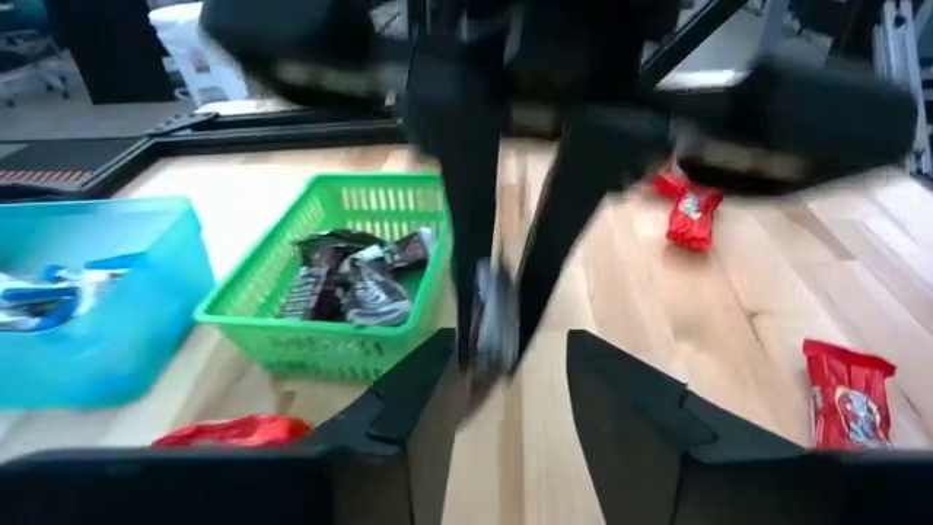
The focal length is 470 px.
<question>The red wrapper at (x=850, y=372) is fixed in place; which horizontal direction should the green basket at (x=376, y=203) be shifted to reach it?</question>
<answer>right</answer>
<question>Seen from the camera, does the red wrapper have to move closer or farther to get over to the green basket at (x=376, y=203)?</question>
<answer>farther</answer>
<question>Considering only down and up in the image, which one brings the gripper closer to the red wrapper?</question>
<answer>down</answer>
